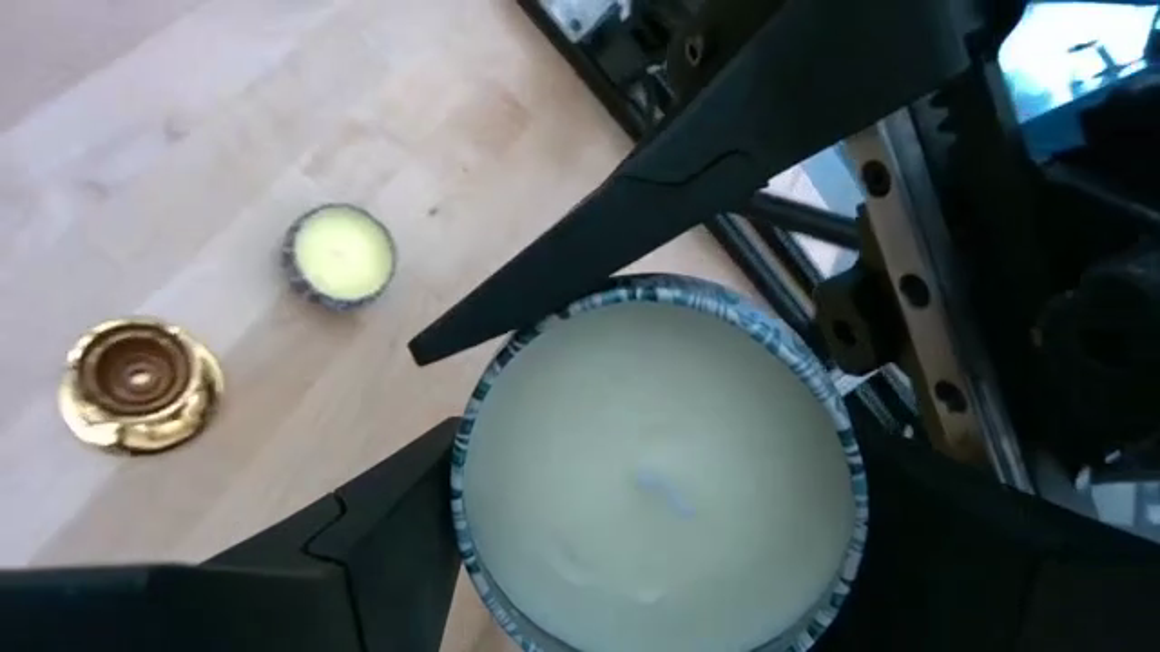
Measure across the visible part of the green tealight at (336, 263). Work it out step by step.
Physical span ≈ 6.2 cm
Endpoints: (323, 303), (355, 206)
Apparent span = √((355 - 323)² + (303 - 206)²) = 102 px
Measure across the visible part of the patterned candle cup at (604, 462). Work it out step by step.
Physical span ≈ 5.9 cm
Endpoints: (452, 462), (863, 462)
Apparent span = 863 - 452 = 411 px
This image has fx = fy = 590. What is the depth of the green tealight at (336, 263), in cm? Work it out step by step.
Depth = focal length × physical span / apparent span = 590 × 6.2 / 102 = 35.9 cm
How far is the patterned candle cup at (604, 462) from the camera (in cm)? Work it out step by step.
Depth = focal length × physical span / apparent span = 590 × 5.9 / 411 = 8.5 cm
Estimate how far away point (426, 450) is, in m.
0.089
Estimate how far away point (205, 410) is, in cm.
31.9
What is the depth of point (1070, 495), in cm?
10.7
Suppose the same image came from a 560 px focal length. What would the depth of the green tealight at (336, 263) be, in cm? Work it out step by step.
Depth = focal length × physical span / apparent span = 560 × 6.2 / 102 = 34.0 cm
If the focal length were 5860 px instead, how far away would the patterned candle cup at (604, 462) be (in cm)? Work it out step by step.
Depth = focal length × physical span / apparent span = 5860 × 5.9 / 411 = 84.1 cm
